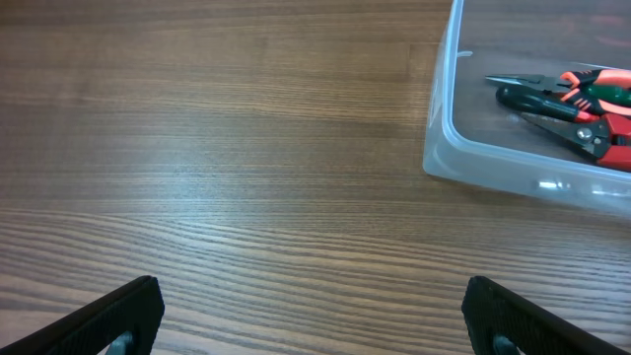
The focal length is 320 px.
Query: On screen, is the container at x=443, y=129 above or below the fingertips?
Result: above
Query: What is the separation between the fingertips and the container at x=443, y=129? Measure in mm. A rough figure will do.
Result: about 174 mm
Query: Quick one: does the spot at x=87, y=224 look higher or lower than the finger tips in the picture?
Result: higher
